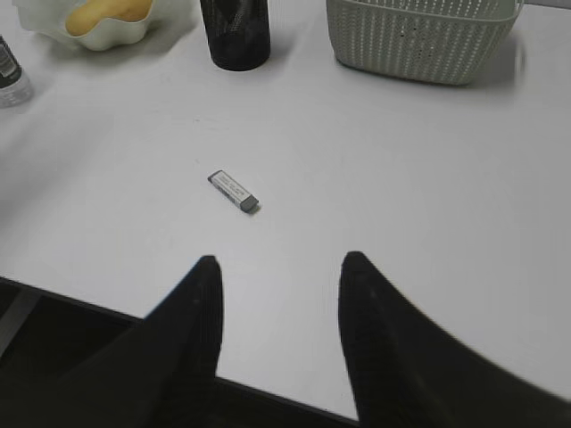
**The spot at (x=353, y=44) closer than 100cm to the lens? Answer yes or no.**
Yes

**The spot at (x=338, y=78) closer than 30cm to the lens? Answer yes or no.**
No

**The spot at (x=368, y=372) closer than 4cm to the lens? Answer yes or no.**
No

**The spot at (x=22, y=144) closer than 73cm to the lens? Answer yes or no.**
Yes

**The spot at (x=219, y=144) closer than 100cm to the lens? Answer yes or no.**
Yes

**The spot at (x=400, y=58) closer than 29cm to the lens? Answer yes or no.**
No

